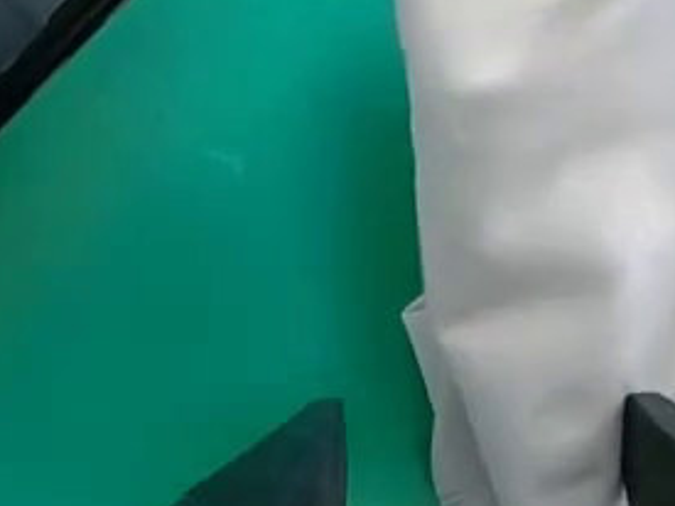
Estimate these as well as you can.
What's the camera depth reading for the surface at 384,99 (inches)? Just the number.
5.3

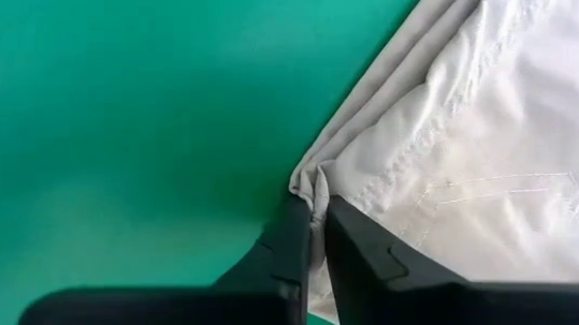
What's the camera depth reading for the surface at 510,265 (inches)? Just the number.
6.0

